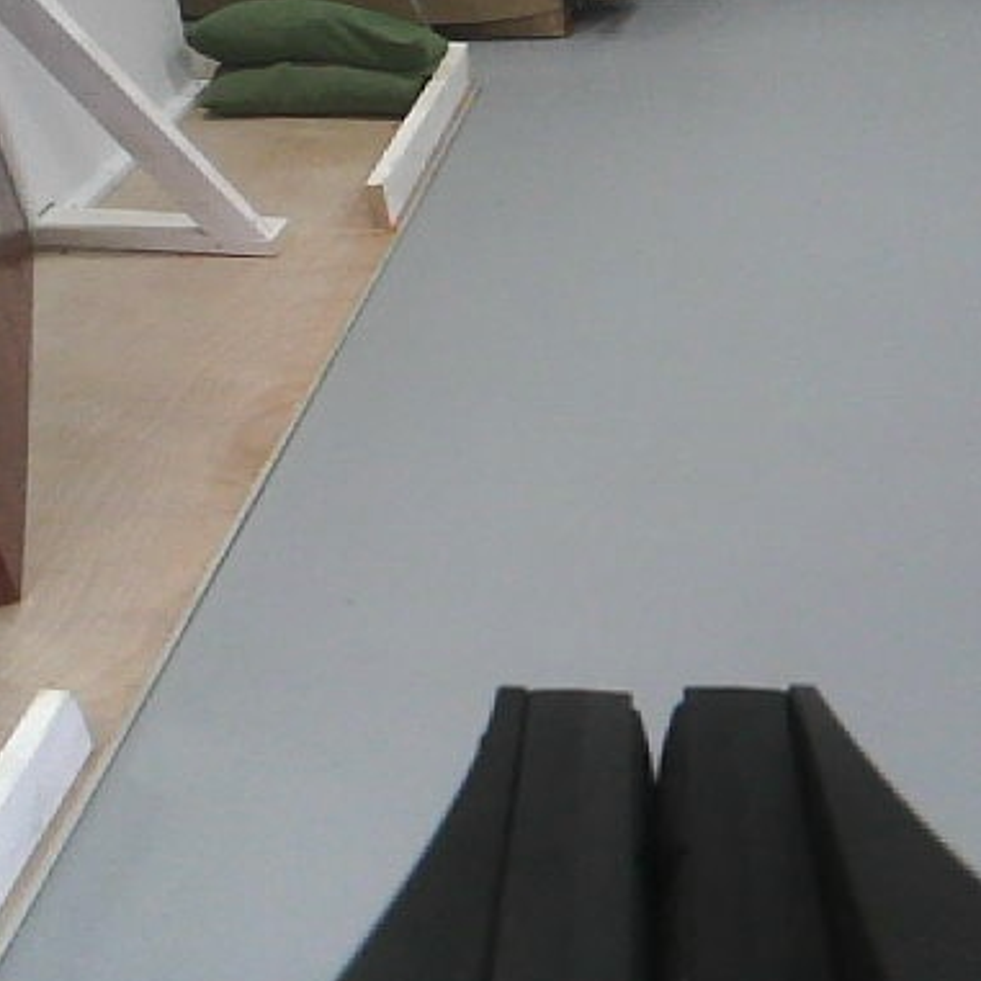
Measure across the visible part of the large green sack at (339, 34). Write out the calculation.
Physical size: about 49.0 cm
Edge pixels: (189, 28), (443, 39)
Size in the image = sqrt((443 - 189)^2 + (39 - 28)^2) = 254 px
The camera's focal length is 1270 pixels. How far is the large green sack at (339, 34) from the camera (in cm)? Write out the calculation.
Distance from the camera = focal length * physical size / size in the image = 1270 * 49.0 / 254 = 245.0 cm
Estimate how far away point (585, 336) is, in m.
1.888
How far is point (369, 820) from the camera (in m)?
1.197
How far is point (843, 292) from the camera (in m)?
1.981
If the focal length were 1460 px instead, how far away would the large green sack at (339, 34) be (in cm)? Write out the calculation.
Distance from the camera = focal length * physical size / size in the image = 1460 * 49.0 / 254 = 281.7 cm
